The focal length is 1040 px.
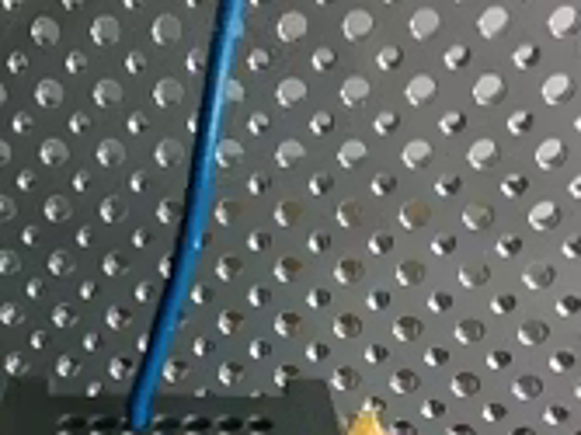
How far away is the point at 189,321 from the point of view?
366mm

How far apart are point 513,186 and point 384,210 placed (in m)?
0.041

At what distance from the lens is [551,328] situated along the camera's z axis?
36.0 centimetres

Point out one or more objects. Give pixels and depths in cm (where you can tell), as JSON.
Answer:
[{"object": "worktop", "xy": [537, 203], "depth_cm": 34.8}, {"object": "cable", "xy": [200, 151]}]

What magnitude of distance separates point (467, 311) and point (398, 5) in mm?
103

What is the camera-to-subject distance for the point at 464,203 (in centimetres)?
34.9

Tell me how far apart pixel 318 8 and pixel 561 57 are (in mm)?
74

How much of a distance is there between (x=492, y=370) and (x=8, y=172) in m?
0.179

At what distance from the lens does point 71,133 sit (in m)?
0.348

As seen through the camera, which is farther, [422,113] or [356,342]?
[356,342]

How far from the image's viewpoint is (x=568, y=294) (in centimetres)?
35.7

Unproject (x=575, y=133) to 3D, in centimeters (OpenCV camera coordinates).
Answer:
(8.7, -2.5, 34.1)

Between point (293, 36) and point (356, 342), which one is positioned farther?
point (356, 342)

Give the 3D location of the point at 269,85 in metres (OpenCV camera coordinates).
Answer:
(-0.007, -0.042, 0.341)

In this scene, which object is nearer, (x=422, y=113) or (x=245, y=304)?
(x=422, y=113)

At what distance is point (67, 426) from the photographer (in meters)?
0.119

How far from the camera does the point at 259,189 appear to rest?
354mm

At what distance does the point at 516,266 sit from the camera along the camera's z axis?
13.94 inches
